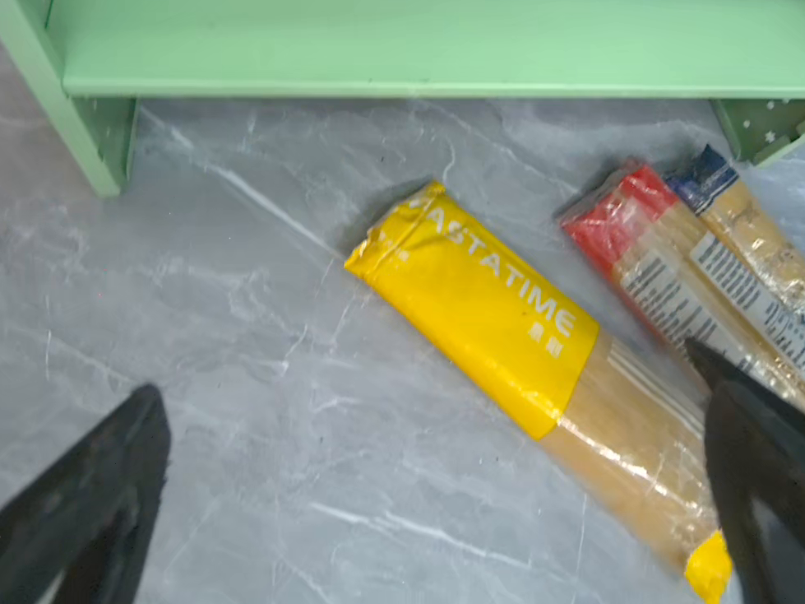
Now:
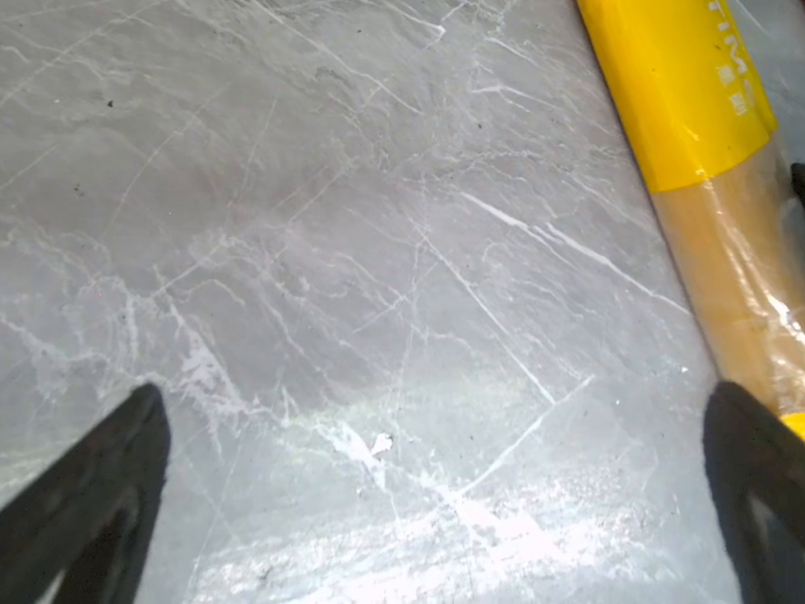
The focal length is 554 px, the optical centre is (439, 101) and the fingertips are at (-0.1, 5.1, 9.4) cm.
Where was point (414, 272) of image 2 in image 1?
[272, 590]
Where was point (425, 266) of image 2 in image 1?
[282, 581]
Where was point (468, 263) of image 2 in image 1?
[319, 569]
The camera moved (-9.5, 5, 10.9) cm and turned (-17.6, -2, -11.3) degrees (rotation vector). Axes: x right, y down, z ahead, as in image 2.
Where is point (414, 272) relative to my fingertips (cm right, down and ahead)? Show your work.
Same point in image 1: (272, 590)
Lens distortion: small
Corrected for the turn = (272, 590) rotated by (17.6, 2, 11.3) degrees = (259, 313)
Shift in x = 259 - 414 = -155 px
Pixels from centre = 259 - 439 = -180 px
Depth = (focal length · move right - pixels from centre · move ahead) / shift = (554 · (-9.5) - (-180) · 10.9) / (-155) = (-5263 - (-1962)) / (-155) = -3301 / (-155) = 21.3 cm
Right of the camera ≈ -1.0 cm
Down from the camera ≈ 6.2 cm
From the fingertips = (right, down, depth) - fingertips = (-1.0, 6.2, 21.3) - (-0.1, 5.1, 9.4) = (-0.9, 1.1, 11.9) cm
Would closing now pinch that exact spot? no
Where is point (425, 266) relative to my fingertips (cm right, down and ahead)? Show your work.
Same point in image 1: (282, 581)
Lens distortion: small
Corrected for the turn = (282, 581) rotated by (17.6, 2, 11.3) degrees = (268, 309)
Shift in x = 268 - 425 = -157 px
Pixels from centre = 268 - 439 = -171 px
Depth = (focal length · move right - pixels from centre · move ahead) / shift = (554 · (-9.5) - (-171) · 10.9) / (-157) = (-5263 - (-1863.9)) / (-157) = -3399.1 / (-157) = 21.7 cm
Right of the camera ≈ -0.6 cm
Down from the camera ≈ 6.0 cm
From the fingertips = (right, down, depth) - fingertips = (-0.6, 6.0, 21.7) - (-0.1, 5.1, 9.4) = (-0.5, 0.9, 12.3) cm
Would closing now pinch that exact spot? no
